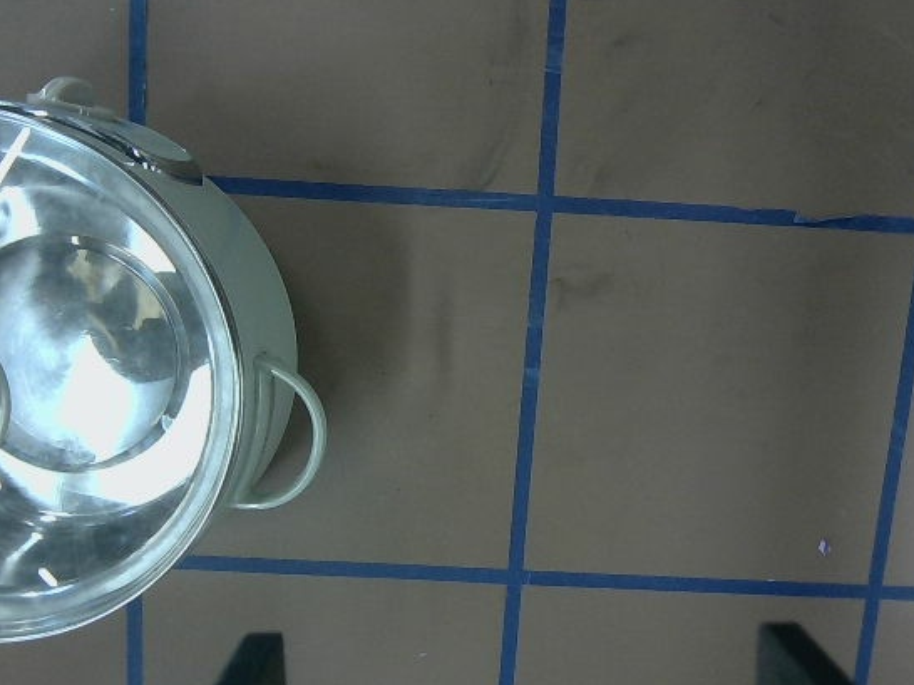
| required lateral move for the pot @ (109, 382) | left |
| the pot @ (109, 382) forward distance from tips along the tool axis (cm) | 25.9 |
